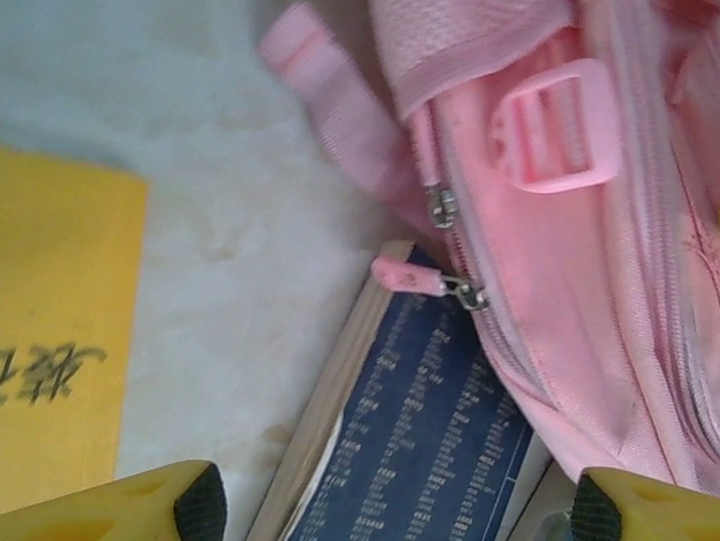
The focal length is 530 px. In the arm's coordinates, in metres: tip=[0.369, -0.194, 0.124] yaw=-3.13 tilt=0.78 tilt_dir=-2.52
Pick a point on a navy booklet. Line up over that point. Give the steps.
Navy booklet: at (410, 471)
Going straight down, the gripper lands at: (193, 387)
Error right in the image ≈ 0.086 m
Error up in the image ≈ -0.045 m
Image right, in the arm's axes = (cos(yaw), sin(yaw)) = (cos(-3.13), sin(-3.13)) = (-1.000, -0.012)
Image up, in the arm's axes = (-sin(yaw), cos(yaw)) = (0.012, -1.000)
Move = error right × image right + error up × image up = 0.086 × (-1.000, -0.012) + (-0.045) × (0.012, -1.000) = (-0.087, 0.044) m
New position = tip + move = (0.369, -0.194) + (-0.087, 0.044) = (0.282, -0.150) m
Length of the move = √((-0.087)² + 0.044²) = 0.097 m
Lined up before the move (within 0.02 m)? 0.097 ≥ 0.02, so no
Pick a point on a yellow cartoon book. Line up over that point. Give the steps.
Yellow cartoon book: at (57, 224)
Going straight down, the gripper lands at: (193, 387)
Error right in the image ≈ -0.040 m
Error up in the image ≈ 0.050 m
Image right, in the arm's axes = (cos(yaw), sin(yaw)) = (cos(-3.13), sin(-3.13)) = (-1.000, -0.012)
Image up, in the arm's axes = (-sin(yaw), cos(yaw)) = (0.012, -1.000)
Move = error right × image right + error up × image up = -0.040 × (-1.000, -0.012) + 0.050 × (0.012, -1.000) = (0.041, -0.050) m
New position = tip + move = (0.369, -0.194) + (0.041, -0.050) = (0.410, -0.244) m
Length of the move = √(0.041² + (-0.050)²) = 0.065 m
Lined up before the move (within 0.02 m)? 0.065 ≥ 0.02, so no
